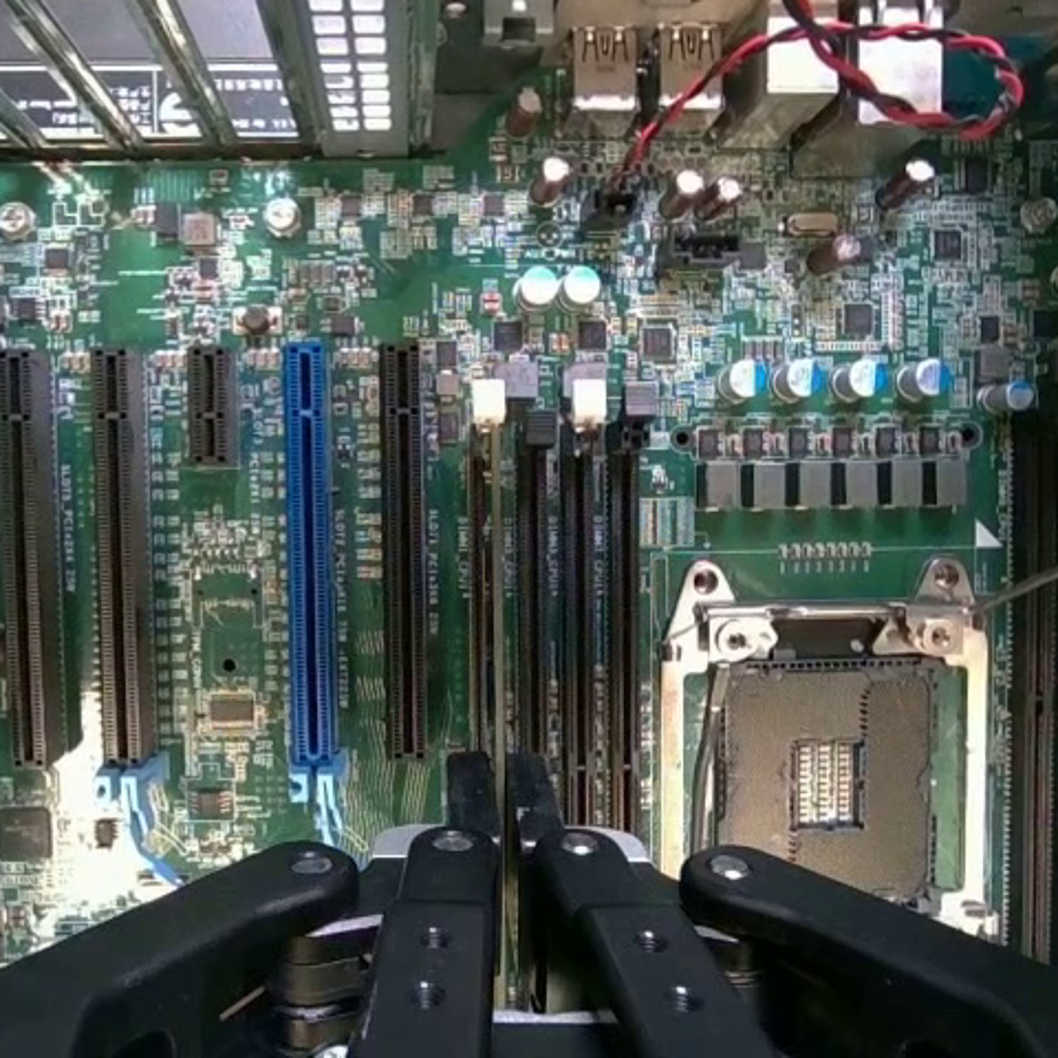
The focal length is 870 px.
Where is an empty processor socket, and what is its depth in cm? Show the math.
Pixel: (821, 772)
Opposite edges: (717, 775), (928, 780)
Span in pixels = √((928 − 717)² + (780 − 775)²) = 211 px
True span ≈ 5.0 cm
Distance from the camera = focal length × true span ÷ span in pixels = 870 × 5.0 ÷ 211 = 20.6 cm
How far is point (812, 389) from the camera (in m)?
0.192
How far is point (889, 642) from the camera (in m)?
0.198
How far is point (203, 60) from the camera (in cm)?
15.5
